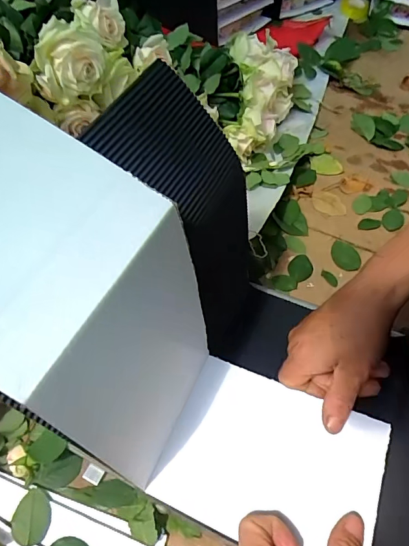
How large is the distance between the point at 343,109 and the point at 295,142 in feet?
0.397

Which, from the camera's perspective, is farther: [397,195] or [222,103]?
[222,103]

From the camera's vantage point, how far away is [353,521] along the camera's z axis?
26.9cm

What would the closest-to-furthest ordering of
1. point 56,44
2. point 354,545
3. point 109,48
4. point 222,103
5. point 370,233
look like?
point 354,545 < point 56,44 < point 109,48 < point 370,233 < point 222,103

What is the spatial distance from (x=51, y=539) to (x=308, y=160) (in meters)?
0.506

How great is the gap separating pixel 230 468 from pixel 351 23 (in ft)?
2.719

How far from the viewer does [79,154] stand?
0.218 m

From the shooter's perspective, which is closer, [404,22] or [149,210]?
[149,210]

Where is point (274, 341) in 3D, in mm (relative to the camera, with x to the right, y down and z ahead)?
(71, 69, 404)

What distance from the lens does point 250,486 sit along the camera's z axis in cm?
30.4

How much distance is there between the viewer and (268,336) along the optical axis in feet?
1.329

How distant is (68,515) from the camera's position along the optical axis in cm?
32.1

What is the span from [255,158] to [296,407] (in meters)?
0.354

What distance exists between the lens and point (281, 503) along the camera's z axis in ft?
0.961

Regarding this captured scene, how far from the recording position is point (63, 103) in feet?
1.300

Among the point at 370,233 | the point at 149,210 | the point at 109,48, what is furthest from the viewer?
the point at 370,233

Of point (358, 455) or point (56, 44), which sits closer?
point (358, 455)

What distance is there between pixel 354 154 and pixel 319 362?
358 millimetres

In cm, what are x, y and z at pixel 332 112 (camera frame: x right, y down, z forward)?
(19.7, -24.7, 61.1)

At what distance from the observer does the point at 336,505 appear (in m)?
0.287

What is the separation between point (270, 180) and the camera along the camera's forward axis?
1.612 ft

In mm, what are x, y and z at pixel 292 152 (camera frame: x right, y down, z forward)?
(120, -163, 539)

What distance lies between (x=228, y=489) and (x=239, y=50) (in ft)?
1.790
